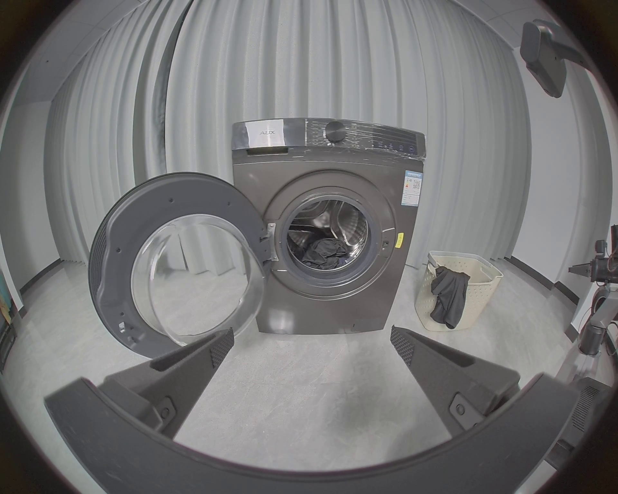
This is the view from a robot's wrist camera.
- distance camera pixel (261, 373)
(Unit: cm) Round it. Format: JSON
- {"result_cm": 54}
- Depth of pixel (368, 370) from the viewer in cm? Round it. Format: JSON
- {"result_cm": 55}
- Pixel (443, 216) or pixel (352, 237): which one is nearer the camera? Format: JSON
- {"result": "pixel (352, 237)"}
